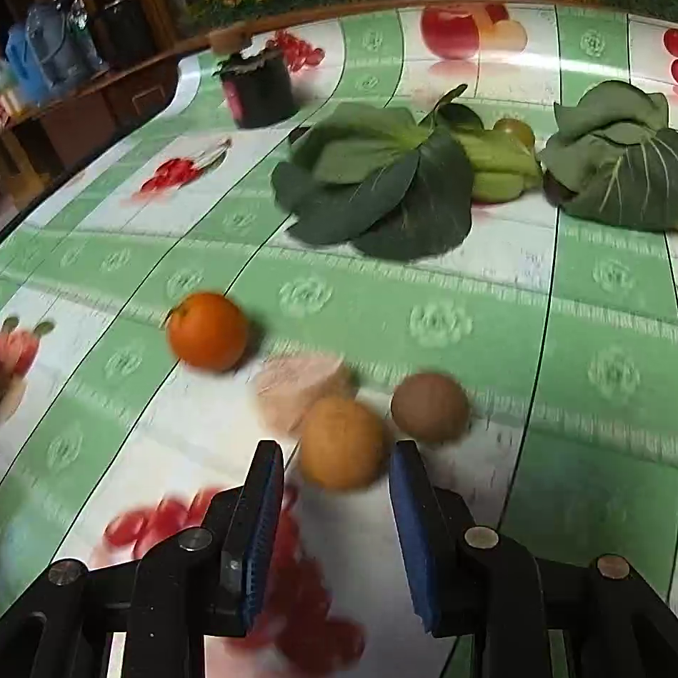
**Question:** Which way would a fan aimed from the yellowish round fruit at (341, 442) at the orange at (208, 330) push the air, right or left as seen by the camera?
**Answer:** Left.

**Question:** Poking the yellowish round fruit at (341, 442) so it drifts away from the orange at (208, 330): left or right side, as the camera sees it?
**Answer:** Left.

